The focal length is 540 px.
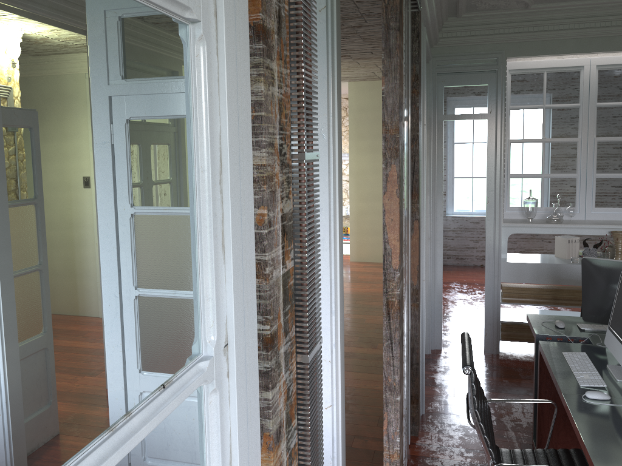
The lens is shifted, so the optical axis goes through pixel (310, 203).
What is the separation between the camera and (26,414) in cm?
43

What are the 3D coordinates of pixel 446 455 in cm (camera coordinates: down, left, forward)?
(156, -83, 331)

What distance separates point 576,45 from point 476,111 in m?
0.95

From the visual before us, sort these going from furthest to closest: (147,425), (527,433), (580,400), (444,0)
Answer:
(444,0) > (527,433) > (580,400) > (147,425)

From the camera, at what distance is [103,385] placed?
532 millimetres

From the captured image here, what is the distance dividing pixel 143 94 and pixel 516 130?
16.2 ft

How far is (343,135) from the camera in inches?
431

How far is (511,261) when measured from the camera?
4835mm

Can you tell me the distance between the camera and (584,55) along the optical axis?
4831 mm

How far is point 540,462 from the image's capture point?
2.46m

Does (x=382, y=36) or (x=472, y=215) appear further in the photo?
(x=472, y=215)

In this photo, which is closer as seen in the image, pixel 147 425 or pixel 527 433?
pixel 147 425

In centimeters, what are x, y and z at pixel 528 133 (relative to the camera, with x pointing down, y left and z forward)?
(-64, -203, 500)

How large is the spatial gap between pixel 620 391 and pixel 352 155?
6625 mm

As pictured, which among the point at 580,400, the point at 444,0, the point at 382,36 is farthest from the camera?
the point at 444,0

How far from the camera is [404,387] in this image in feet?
9.78

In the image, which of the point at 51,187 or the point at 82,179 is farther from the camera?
the point at 82,179

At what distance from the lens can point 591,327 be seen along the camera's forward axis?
3366 mm

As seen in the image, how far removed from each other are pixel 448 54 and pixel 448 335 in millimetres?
2746

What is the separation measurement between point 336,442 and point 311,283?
6.02 ft

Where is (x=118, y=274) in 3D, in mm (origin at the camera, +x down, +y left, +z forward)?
(74, 198, 554)

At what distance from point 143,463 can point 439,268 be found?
4601 mm

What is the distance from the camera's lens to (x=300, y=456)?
1076 millimetres
